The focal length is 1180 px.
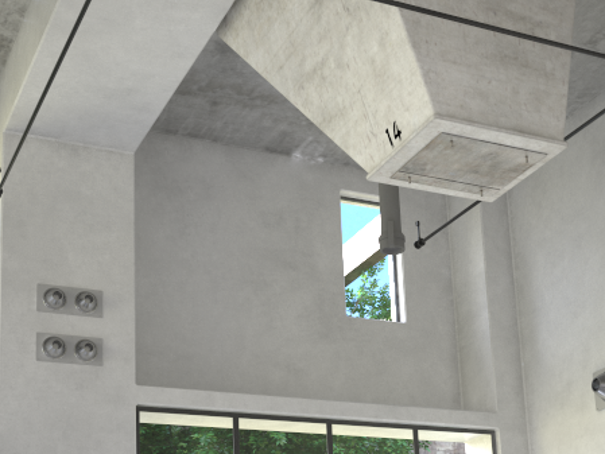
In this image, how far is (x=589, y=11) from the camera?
12.7 m

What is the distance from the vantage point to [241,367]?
14126 mm

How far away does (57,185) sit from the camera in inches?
519

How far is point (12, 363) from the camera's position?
12233 millimetres

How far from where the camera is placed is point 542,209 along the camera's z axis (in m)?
15.0

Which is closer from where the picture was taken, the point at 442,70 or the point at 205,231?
the point at 442,70

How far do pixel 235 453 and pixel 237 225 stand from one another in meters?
3.15

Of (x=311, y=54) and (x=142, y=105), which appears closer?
(x=311, y=54)

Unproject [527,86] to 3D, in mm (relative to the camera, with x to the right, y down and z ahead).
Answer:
(1754, -1080, 9370)

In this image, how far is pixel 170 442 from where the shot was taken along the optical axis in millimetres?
32607

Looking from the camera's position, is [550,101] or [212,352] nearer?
[550,101]

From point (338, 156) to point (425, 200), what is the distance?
141 centimetres

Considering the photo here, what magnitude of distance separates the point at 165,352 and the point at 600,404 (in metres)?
5.06

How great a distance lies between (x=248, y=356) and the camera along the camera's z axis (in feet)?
46.6

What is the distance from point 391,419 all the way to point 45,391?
4.00 m

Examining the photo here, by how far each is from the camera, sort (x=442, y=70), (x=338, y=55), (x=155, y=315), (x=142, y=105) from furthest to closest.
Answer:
(x=155, y=315), (x=142, y=105), (x=338, y=55), (x=442, y=70)

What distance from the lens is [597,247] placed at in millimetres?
13790

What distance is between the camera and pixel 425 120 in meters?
9.01

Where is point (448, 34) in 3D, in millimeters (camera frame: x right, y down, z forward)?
(1109, -1438, 9221)

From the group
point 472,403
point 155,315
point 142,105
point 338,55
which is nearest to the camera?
point 338,55

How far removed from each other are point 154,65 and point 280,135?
3236 millimetres

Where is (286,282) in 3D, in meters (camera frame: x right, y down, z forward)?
(-0.20, 0.69, 14.82)

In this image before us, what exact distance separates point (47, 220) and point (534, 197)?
6.06 metres
